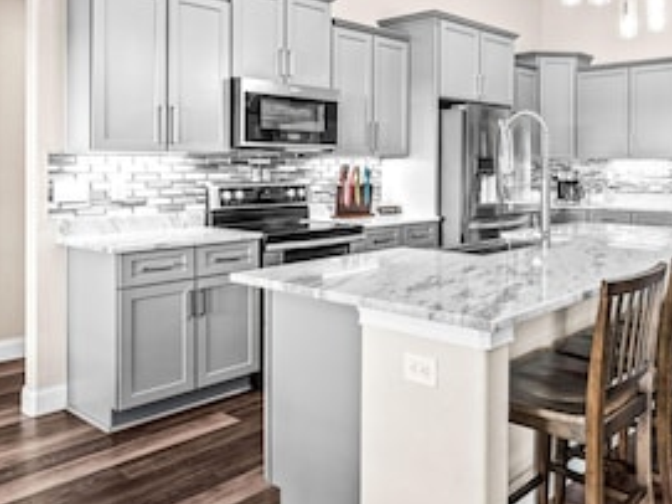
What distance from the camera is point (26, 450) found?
11.8ft

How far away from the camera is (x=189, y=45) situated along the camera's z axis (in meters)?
4.01

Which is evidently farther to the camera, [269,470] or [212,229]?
[212,229]

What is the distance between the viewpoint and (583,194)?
261 inches

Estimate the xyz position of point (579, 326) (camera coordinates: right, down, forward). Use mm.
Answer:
(996, 305, 2648)

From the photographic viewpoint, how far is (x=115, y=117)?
3854mm

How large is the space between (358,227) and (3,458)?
2196 millimetres

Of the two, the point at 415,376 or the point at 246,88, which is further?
the point at 246,88

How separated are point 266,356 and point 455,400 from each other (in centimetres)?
99

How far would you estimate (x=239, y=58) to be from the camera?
4.20 metres

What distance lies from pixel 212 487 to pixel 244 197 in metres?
2.09

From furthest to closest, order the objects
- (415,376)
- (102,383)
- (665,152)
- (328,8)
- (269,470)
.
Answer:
(665,152)
(328,8)
(102,383)
(269,470)
(415,376)

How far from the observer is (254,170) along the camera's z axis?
15.6ft

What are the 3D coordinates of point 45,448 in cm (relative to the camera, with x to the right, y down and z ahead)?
(-126, 86, 362)

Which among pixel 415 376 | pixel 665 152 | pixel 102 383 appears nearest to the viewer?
pixel 415 376

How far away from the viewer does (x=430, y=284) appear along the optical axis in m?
2.18

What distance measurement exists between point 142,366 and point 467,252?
1765mm

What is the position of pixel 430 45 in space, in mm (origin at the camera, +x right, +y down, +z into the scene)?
(745, -1618, 5088)

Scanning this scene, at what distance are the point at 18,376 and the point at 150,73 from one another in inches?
83.5

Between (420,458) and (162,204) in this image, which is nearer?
(420,458)

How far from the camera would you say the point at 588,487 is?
1.87 metres

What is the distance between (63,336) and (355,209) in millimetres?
2060

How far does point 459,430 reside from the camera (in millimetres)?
1838
